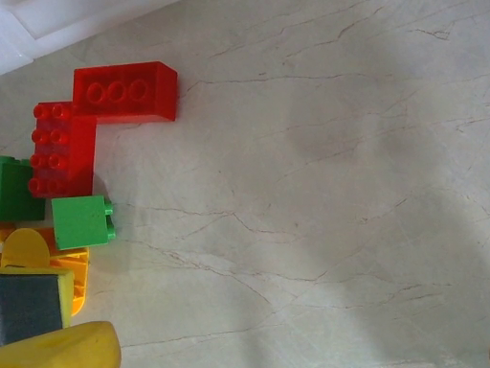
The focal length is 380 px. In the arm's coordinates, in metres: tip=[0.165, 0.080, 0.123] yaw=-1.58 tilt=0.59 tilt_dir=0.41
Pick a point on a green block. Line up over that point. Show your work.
Green block: at (16, 204)
Going straight down, the gripper lands at: (358, 277)
Gap right in the picture: about -0.222 m
Gap up in the picture: about 0.043 m
Picture right, in the arm's axes = (cos(yaw), sin(yaw)) = (cos(-1.58), sin(-1.58)) = (-0.009, -1.000)
Picture up, in the arm's axes = (-sin(yaw), cos(yaw)) = (1.000, -0.009)
Move = gap right * picture right + gap up * picture up = -0.222 * (-0.009, -1.000) + 0.043 * (1.000, -0.009) = (0.045, 0.222) m
Goal = tip + move = (0.165, 0.080) + (0.045, 0.222) = (0.210, 0.302) m
Distance to move = sqrt(0.045^2 + 0.222^2) = 0.227 m
Already lined up (within 0.02 m)? 0.227 >= 0.02, so no
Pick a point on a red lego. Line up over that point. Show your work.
Red lego: at (135, 92)
Going straight down, the gripper lands at: (358, 277)
Gap right in the picture: about -0.129 m
Gap up in the picture: about 0.109 m
Picture right, in the arm's axes = (cos(yaw), sin(yaw)) = (cos(-1.58), sin(-1.58)) = (-0.009, -1.000)
Picture up, in the arm's axes = (-sin(yaw), cos(yaw)) = (1.000, -0.009)
Move = gap right * picture right + gap up * picture up = -0.129 * (-0.009, -1.000) + 0.109 * (1.000, -0.009) = (0.110, 0.128) m
Goal = tip + move = (0.165, 0.080) + (0.110, 0.128) = (0.275, 0.208) m
Distance to move = sqrt(0.110^2 + 0.128^2) = 0.169 m
Already lined up (within 0.02 m)? 0.169 >= 0.02, so no
